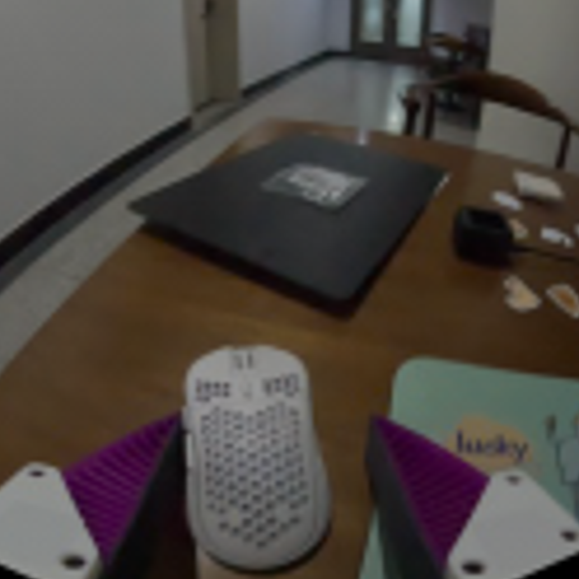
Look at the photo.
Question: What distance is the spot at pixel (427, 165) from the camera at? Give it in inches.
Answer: ~19.4 in

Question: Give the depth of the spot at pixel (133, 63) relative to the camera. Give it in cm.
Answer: ~204.8 cm

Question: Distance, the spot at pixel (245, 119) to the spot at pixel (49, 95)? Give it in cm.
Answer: ~188.0 cm

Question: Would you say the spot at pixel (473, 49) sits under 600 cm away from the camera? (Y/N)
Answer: Y

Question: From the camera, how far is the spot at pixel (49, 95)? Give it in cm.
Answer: ~153.9 cm

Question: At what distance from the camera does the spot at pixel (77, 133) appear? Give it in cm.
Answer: ~181.4 cm

